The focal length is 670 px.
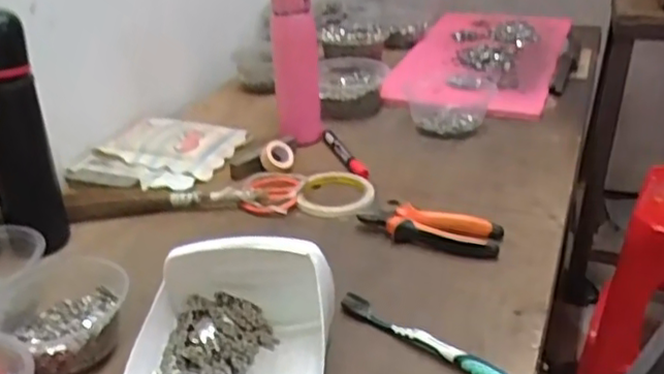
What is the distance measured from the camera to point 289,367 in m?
0.541

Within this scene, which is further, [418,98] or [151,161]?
[418,98]

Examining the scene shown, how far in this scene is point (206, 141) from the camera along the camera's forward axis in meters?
0.926

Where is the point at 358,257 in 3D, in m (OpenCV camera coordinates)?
(0.027, 0.071, 0.679)

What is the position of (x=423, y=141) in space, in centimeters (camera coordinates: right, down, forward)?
(13.0, -6.5, 95.0)

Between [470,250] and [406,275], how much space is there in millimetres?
80

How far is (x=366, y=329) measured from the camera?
0.597 meters

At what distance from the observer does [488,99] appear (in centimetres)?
102.0

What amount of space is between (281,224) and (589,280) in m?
1.196

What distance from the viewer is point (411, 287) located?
632mm

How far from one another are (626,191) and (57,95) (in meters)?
1.609

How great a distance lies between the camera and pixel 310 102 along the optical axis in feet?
3.160

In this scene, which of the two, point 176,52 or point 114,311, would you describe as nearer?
point 114,311

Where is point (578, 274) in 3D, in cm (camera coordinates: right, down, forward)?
(62.3, 21.9, 173.3)

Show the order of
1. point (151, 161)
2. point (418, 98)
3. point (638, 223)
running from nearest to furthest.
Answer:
point (151, 161)
point (418, 98)
point (638, 223)

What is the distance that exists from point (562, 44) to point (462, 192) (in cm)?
68.0

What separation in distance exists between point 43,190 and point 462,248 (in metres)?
0.446

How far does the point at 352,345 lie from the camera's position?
578mm

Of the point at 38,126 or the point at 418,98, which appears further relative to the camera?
the point at 418,98

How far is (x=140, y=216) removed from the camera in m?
0.777

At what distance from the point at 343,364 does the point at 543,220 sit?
314 millimetres

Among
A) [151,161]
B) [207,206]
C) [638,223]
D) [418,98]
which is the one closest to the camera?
[207,206]

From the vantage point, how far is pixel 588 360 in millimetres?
1376
